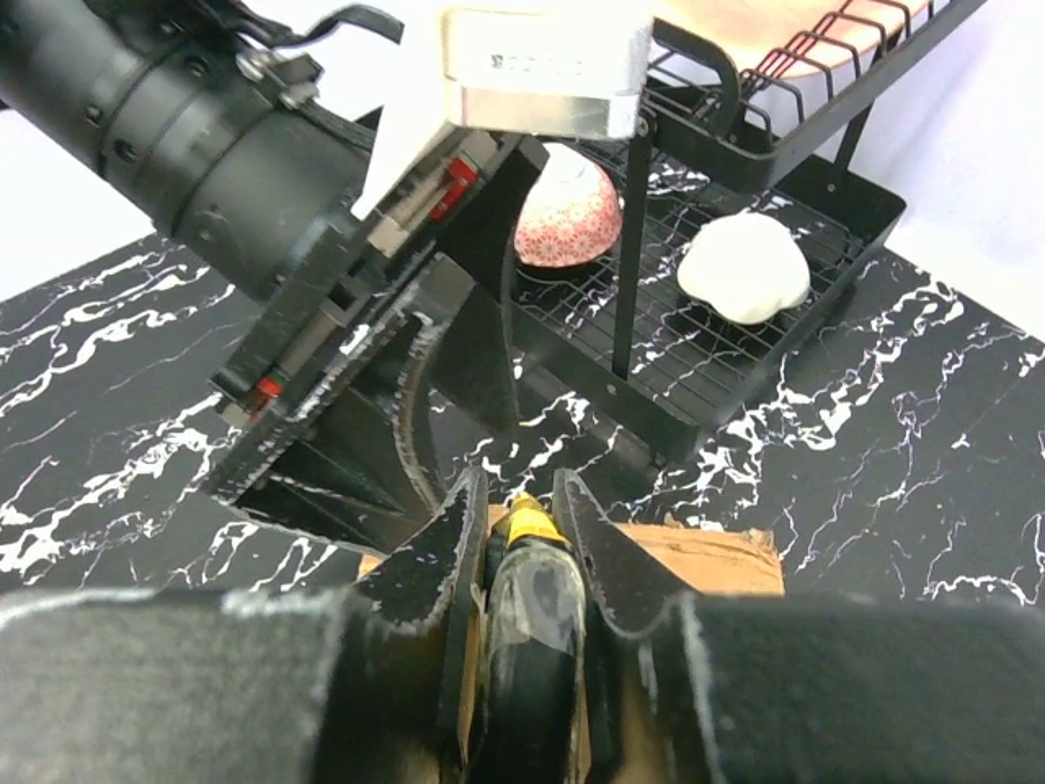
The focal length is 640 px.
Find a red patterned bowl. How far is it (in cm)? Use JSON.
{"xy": [572, 211], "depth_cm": 49.2}
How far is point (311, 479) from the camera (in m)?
0.186
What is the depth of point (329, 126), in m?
0.170
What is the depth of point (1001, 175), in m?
0.471
